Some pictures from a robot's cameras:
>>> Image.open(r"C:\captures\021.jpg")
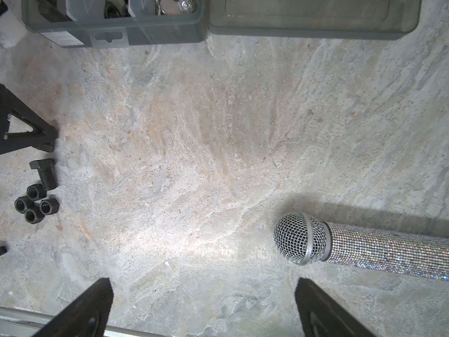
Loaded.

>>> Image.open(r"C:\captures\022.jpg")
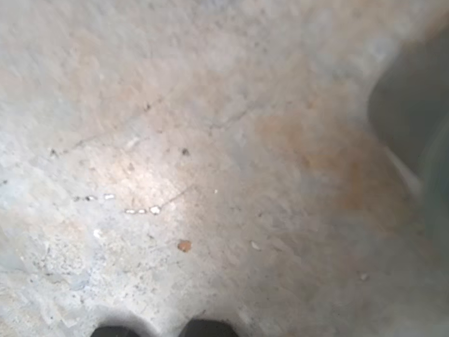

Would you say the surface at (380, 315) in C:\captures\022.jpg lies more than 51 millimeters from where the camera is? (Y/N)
Y
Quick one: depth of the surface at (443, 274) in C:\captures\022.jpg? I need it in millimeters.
80 millimeters
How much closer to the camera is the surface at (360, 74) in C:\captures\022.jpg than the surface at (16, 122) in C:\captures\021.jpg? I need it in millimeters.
176 millimeters
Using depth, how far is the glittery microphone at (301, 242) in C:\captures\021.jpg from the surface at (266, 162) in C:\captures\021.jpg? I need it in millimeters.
90 millimeters
